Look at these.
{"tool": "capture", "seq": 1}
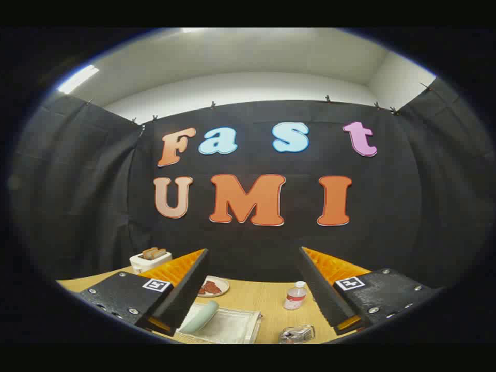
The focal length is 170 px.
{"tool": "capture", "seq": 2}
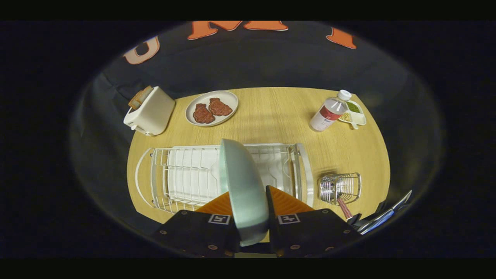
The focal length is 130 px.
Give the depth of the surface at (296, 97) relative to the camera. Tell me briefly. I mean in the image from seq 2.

Maybe 41.9 centimeters.

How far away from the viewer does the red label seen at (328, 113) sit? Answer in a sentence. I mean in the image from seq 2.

I'd say 25.9 centimeters.

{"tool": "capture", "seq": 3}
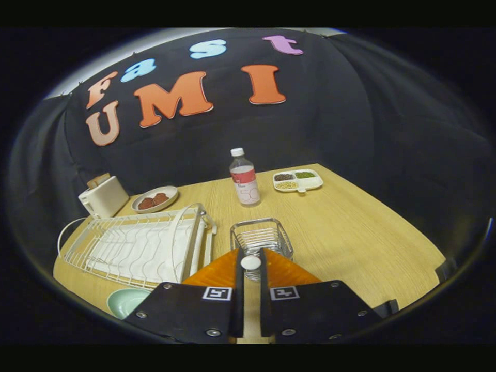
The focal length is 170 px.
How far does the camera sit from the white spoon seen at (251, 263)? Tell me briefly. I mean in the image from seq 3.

Depth: 11.4 centimeters.

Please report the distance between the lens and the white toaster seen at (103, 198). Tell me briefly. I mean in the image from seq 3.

Roughly 48.5 centimeters.

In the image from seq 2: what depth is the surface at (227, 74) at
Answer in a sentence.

The depth is 48.7 centimeters.

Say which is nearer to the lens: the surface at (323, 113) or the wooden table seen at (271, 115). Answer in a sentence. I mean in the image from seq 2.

The surface at (323, 113) is nearer the lens.

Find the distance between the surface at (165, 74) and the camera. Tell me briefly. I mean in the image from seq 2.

Estimated at 43.5 centimeters.

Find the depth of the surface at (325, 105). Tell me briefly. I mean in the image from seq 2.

25.8 centimeters.

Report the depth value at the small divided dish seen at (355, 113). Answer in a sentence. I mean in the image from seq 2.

It's about 35.1 centimeters away.

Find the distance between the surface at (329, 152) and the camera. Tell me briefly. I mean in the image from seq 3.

Estimated at 77.6 centimeters.

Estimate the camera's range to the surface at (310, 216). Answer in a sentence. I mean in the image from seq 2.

It's roughly 6.7 centimeters from the lens.

